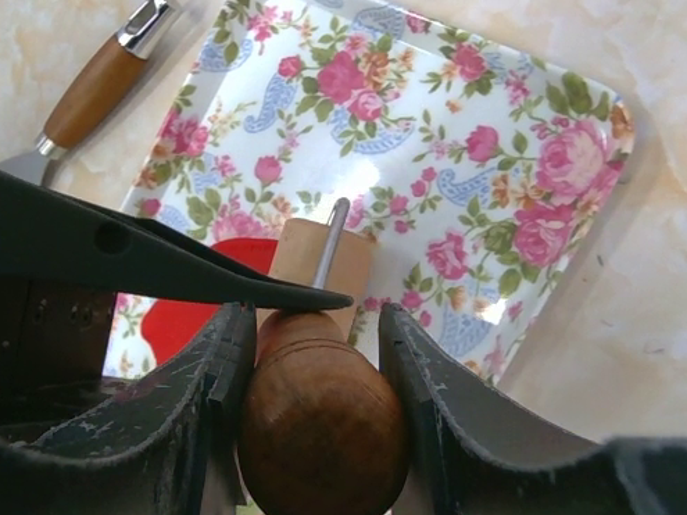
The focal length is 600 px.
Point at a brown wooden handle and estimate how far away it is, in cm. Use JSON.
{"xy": [99, 88], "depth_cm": 34.3}
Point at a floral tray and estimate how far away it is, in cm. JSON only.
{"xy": [349, 99], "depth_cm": 29.0}
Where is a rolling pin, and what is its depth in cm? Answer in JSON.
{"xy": [324, 435], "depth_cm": 9.5}
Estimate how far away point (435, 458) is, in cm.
7.9
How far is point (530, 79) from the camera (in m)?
0.246
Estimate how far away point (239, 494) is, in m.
0.115
